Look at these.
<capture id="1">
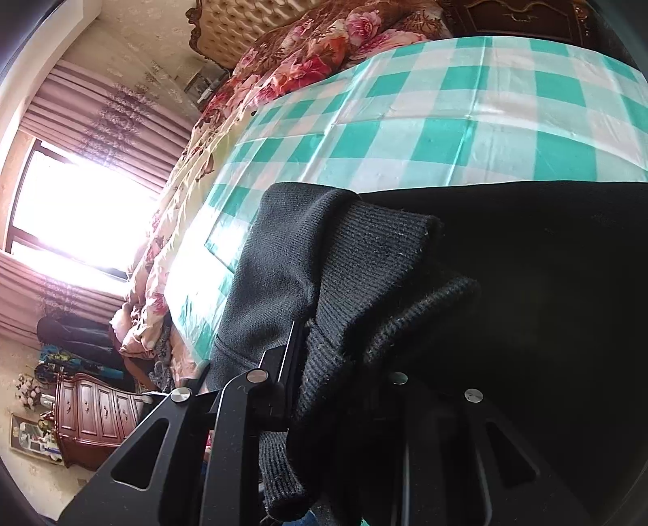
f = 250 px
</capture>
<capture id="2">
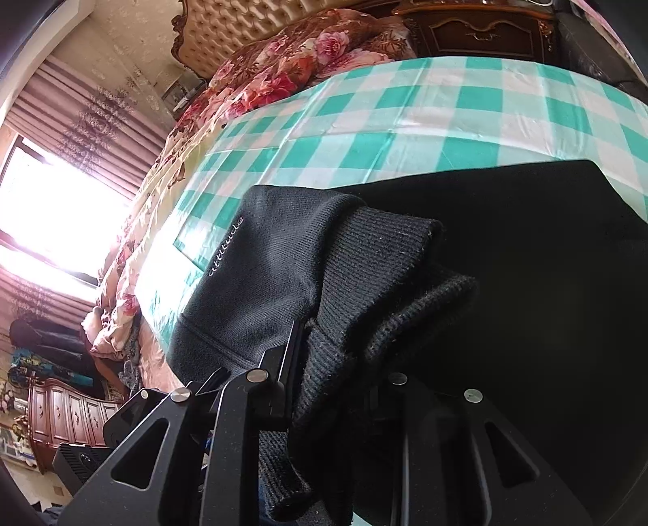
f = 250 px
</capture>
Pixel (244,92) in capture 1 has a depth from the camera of ninety-four centimetres.
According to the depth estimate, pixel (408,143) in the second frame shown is twenty-four centimetres from the camera.
